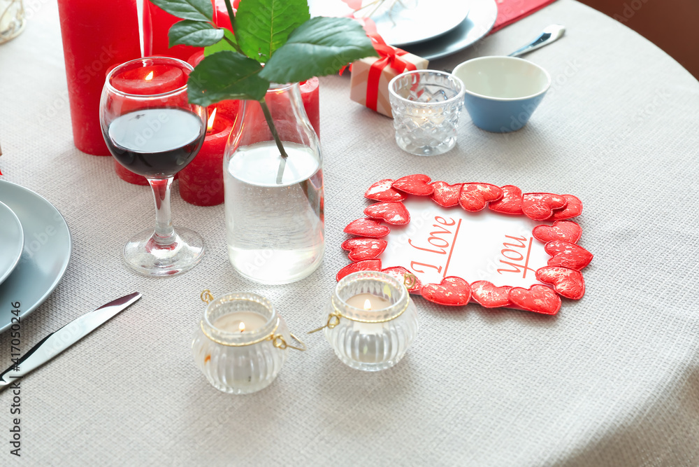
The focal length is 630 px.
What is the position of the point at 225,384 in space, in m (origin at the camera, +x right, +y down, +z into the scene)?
(-0.11, 0.13, 0.57)

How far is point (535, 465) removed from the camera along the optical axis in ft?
1.71

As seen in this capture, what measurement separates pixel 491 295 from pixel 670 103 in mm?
570

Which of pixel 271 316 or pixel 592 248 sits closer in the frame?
pixel 271 316

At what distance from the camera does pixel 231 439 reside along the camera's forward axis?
0.54 metres

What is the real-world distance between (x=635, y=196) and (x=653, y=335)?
259mm

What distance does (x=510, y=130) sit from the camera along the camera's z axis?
3.18 feet

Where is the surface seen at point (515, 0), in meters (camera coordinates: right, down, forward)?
(0.33, -0.46, 1.25)

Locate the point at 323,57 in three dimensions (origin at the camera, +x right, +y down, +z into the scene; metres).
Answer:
(-0.02, -0.14, 0.50)

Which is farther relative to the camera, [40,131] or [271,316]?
[40,131]

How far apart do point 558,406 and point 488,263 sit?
20 centimetres

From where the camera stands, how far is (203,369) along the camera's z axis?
56 cm

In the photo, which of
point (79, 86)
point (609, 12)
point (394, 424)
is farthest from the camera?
point (609, 12)

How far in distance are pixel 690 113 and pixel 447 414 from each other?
0.72m

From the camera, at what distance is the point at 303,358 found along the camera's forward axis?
0.62 metres

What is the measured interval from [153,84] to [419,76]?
15.9 inches

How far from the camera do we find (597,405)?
570 mm

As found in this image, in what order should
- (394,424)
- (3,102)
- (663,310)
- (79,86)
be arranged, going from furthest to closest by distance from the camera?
(3,102), (79,86), (663,310), (394,424)

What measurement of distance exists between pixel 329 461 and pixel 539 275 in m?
0.32

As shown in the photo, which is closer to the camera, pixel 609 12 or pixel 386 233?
pixel 386 233

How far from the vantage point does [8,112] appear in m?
0.99

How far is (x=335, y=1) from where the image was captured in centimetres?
118

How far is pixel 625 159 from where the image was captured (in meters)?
0.91
